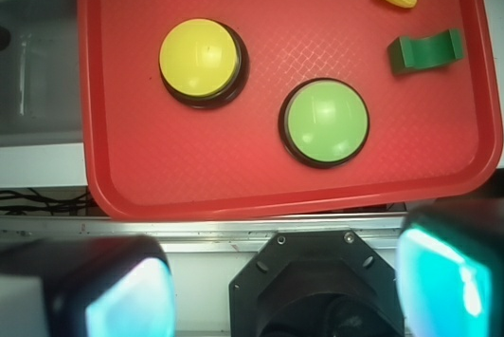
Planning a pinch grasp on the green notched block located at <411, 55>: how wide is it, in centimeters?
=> about 3.0 centimeters
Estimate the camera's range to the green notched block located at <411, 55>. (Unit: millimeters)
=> about 293 millimeters
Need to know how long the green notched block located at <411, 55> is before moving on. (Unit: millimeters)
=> about 70 millimeters
